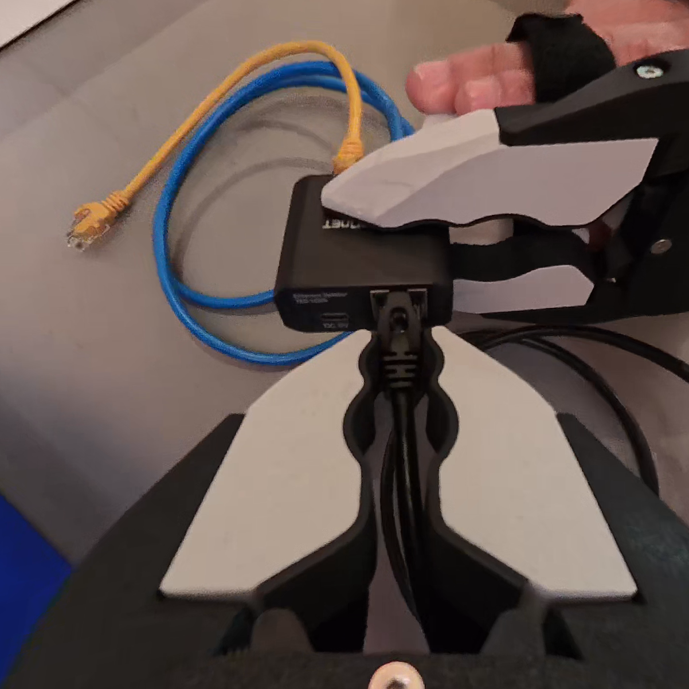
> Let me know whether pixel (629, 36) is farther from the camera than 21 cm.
No
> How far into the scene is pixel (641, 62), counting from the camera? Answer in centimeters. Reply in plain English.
The camera sees pixel (641, 62) at a depth of 10.7 cm.
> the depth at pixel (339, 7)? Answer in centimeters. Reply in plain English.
In this image, the depth of pixel (339, 7) is roughly 32.1 cm.
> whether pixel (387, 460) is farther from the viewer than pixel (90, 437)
No
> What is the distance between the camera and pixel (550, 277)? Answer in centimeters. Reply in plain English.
Relative to the camera, pixel (550, 277) sits at a depth of 15.4 cm.
